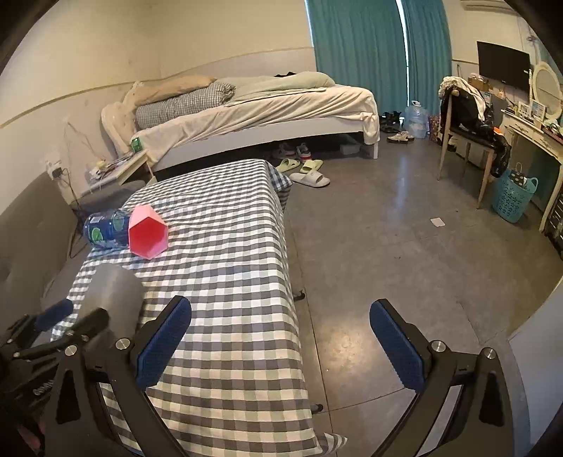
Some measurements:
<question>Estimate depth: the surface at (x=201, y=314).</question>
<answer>20.5 cm</answer>
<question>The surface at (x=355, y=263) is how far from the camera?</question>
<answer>87.5 cm</answer>
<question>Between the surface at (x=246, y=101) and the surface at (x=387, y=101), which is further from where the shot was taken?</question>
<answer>The surface at (x=387, y=101)</answer>
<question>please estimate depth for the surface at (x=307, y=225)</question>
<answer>110.0 cm</answer>
